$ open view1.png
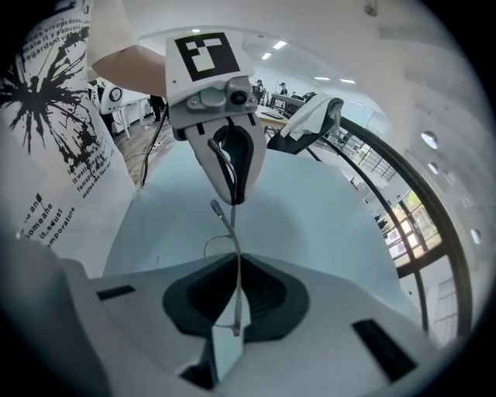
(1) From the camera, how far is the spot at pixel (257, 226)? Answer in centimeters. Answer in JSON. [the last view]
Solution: {"value_cm": 23.4}
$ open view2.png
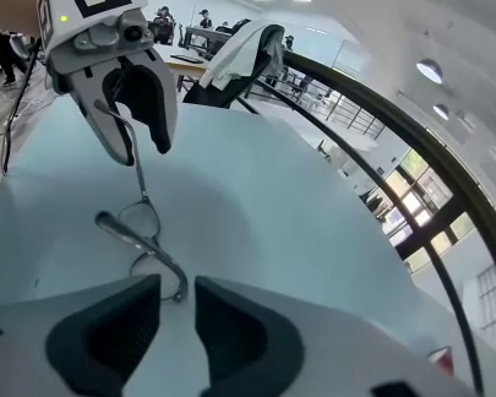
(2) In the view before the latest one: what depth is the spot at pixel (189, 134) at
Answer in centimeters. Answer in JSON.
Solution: {"value_cm": 11.3}
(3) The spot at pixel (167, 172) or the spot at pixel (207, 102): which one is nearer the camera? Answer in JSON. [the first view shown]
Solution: {"value": "spot at pixel (207, 102)"}
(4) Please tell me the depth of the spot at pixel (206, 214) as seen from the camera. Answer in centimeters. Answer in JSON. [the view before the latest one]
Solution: {"value_cm": 23.1}
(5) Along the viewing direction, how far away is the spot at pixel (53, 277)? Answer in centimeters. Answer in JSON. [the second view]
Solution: {"value_cm": 11.4}
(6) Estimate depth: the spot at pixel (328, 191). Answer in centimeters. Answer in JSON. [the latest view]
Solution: {"value_cm": 49.6}
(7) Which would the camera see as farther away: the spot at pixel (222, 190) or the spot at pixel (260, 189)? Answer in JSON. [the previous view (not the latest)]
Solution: {"value": "spot at pixel (260, 189)"}
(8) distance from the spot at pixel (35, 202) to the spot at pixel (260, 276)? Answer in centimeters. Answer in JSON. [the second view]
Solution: {"value_cm": 32.8}
